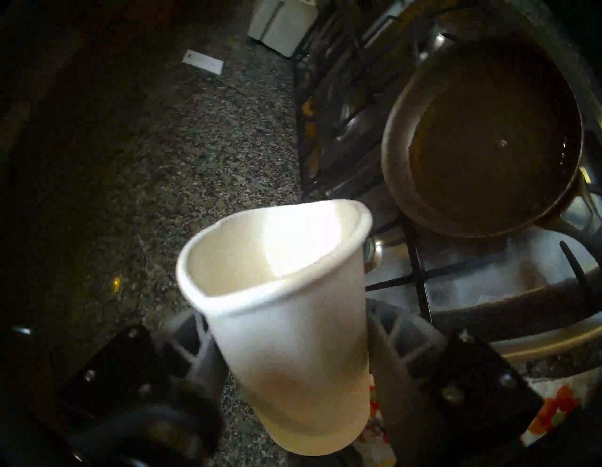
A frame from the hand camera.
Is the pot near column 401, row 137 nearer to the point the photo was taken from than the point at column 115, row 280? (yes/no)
yes
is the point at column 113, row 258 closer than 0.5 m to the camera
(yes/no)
yes
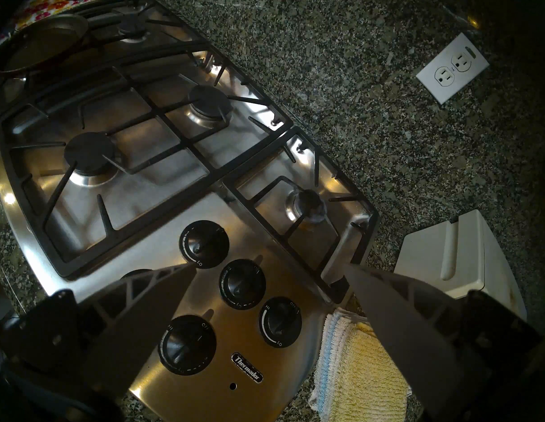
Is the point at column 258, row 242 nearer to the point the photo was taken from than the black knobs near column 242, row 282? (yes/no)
no
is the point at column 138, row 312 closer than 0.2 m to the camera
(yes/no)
yes
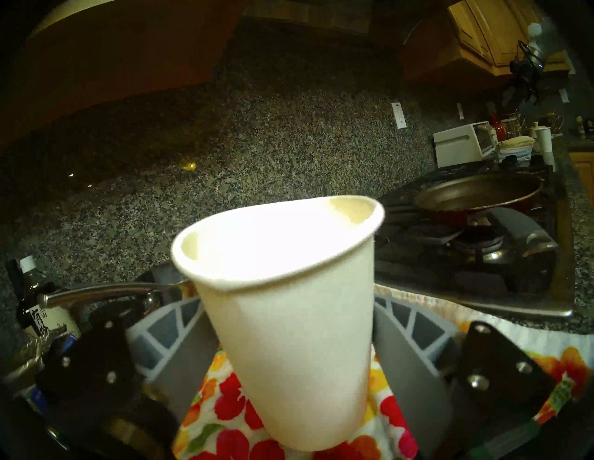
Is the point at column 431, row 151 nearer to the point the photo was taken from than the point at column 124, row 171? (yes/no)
no
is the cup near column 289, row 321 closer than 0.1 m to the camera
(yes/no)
yes
